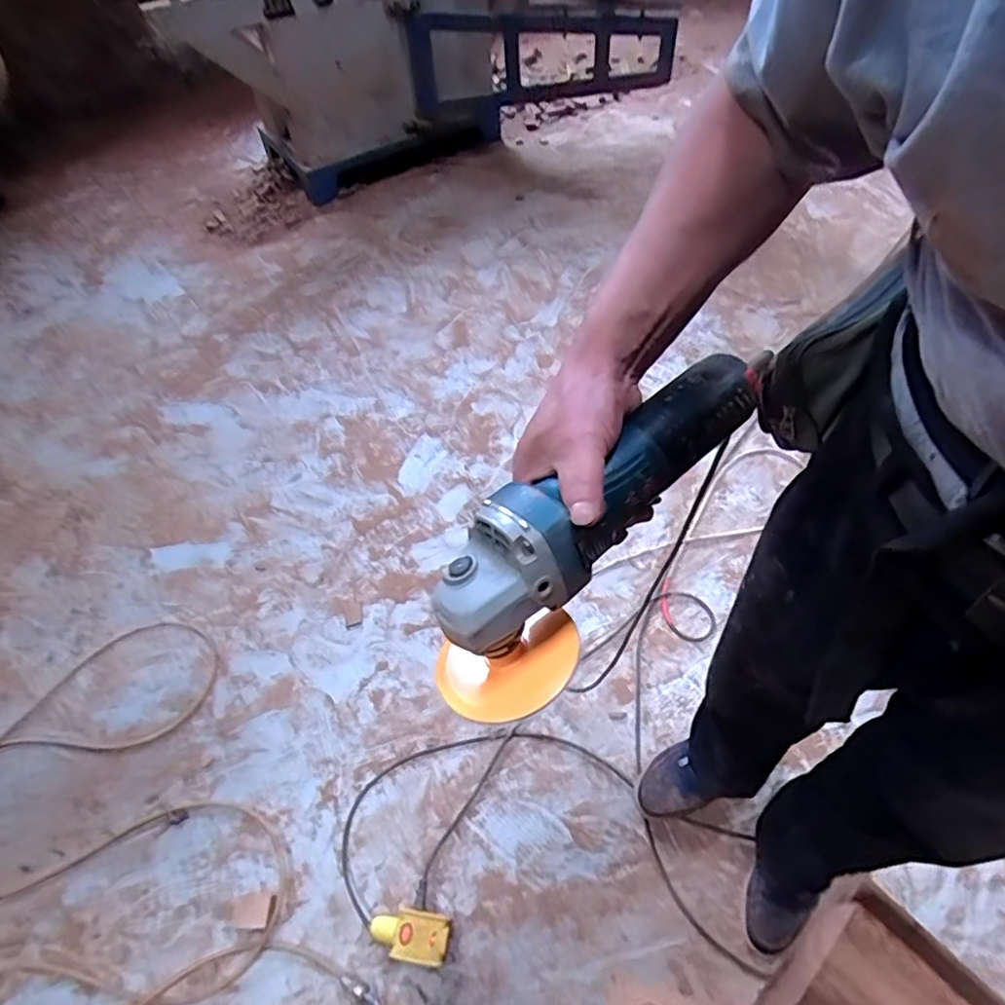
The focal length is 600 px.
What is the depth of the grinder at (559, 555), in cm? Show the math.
Edges: (714, 354), (463, 717)
Actual size ≈ 28.3 cm
Size in the image = √((714 - 463)² + (717 - 354)²) = 441 px
Distance from the camera = focal length × actual size / size in the image = 600 × 28.3 / 441 = 38.5 cm
